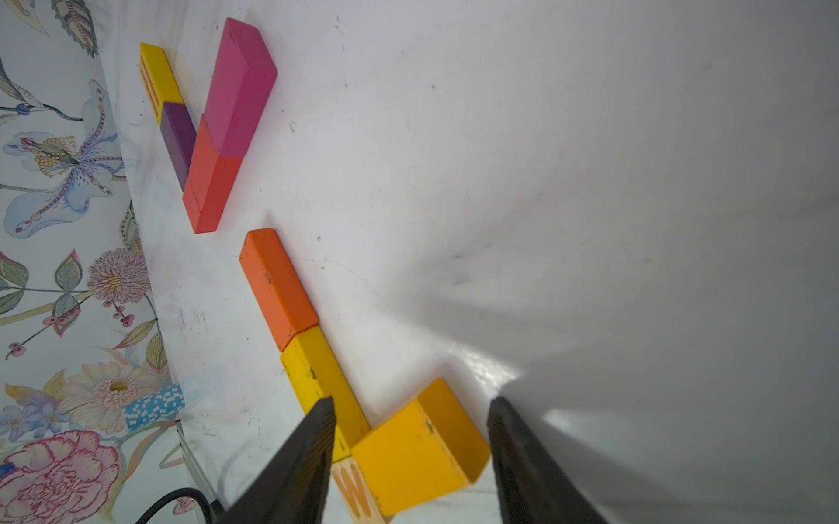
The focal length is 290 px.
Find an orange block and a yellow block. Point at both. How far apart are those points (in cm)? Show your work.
Orange block: pixel (276, 285), depth ≈ 15.2 cm
Yellow block: pixel (318, 377), depth ≈ 14.2 cm
Gap in the image plane ≈ 4.7 cm
Depth gap = 15.2 − 14.2 = 1.0 cm
Total distance = √(gap in the image plane² + depth gap²) = √(4.7² + 1.0²) = 4.8 cm
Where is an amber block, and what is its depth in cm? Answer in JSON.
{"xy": [417, 449], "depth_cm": 10.2}
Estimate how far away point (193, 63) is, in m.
0.205
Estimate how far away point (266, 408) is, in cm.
23.3
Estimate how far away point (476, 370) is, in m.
0.100
